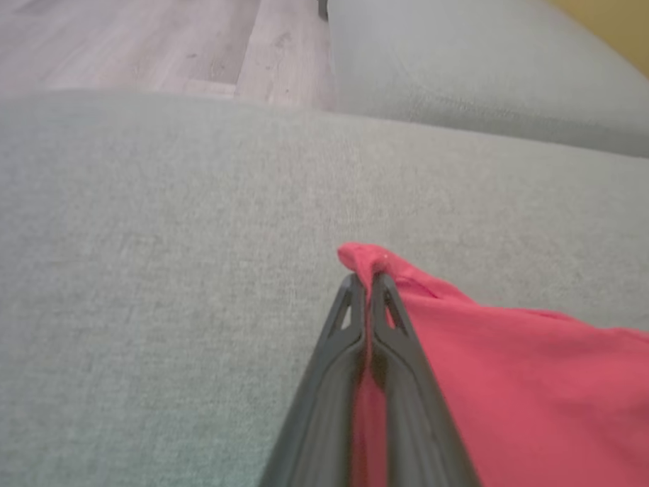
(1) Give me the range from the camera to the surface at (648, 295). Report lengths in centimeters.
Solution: 17.2 cm
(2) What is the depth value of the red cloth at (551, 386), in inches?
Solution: 4.8 in
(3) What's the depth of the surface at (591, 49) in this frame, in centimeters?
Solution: 58.0 cm
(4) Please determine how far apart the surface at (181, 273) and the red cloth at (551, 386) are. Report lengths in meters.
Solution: 0.163 m
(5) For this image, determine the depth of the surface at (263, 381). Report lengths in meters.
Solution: 0.131 m
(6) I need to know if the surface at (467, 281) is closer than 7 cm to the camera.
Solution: Nope
